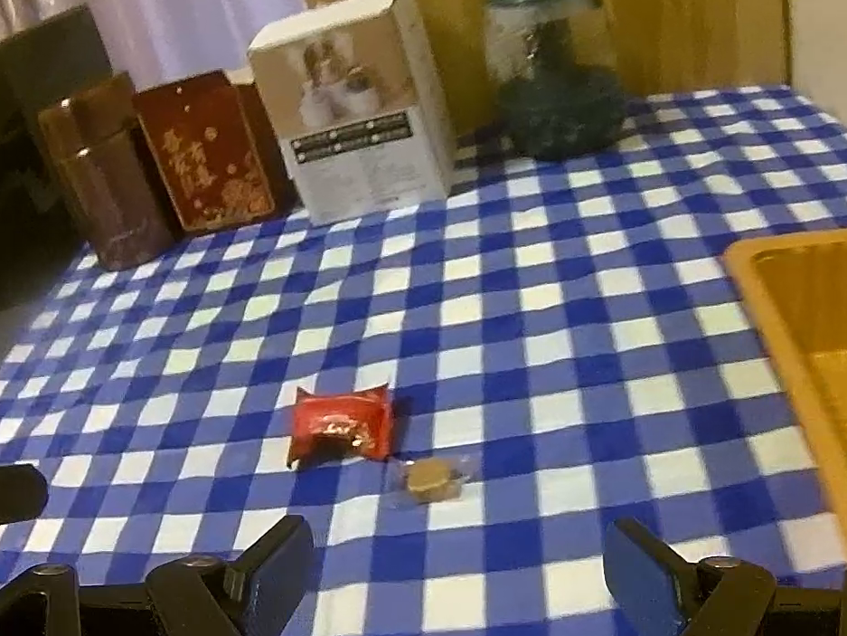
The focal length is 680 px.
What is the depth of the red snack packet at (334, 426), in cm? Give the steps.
Actual size ≈ 5.8 cm
Opposite edges: (292, 428), (392, 424)
Apparent size = √((392 - 292)² + (428 - 424)²) = 100 px
Distance = focal length × actual size / apparent size = 680 × 5.8 / 100 = 39.4 cm
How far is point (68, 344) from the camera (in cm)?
55.9
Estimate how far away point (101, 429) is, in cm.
44.9
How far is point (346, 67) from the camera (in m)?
0.521
